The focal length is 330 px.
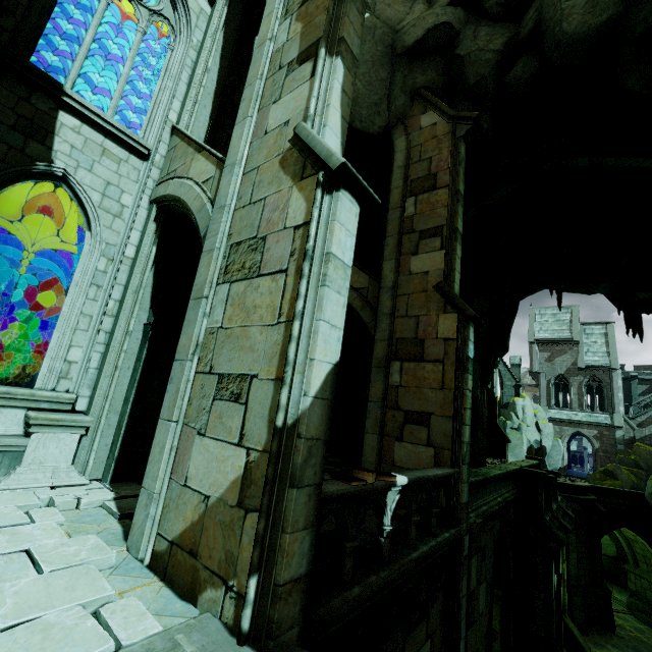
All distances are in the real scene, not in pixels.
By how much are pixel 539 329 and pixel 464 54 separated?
137 feet

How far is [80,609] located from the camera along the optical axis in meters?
2.91

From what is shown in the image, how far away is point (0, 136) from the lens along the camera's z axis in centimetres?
613

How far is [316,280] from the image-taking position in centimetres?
379

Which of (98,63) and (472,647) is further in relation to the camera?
(98,63)

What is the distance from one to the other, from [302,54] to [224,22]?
6.54 m

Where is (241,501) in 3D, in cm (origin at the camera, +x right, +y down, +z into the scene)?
(-88, 184, 342)

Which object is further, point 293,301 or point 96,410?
point 96,410

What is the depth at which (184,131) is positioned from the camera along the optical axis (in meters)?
7.79

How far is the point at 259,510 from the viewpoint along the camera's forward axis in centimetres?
315

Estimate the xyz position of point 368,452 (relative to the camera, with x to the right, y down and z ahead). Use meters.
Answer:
(1.15, 3.45, 8.86)

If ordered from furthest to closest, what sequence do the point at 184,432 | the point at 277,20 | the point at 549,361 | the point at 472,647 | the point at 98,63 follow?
1. the point at 549,361
2. the point at 98,63
3. the point at 472,647
4. the point at 277,20
5. the point at 184,432

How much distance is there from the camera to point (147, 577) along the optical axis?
3.79m

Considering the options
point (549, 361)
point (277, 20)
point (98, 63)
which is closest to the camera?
point (277, 20)

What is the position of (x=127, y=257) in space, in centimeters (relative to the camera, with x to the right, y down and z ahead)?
(-463, -161, 762)

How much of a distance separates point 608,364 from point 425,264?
41.8 meters

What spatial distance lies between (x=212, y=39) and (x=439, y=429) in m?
12.4

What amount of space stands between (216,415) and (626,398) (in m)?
51.4

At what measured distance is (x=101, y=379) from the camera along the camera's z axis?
6891 mm

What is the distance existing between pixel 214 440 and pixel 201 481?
1.61 feet

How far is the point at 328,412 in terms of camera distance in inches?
144

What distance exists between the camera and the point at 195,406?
4.41m
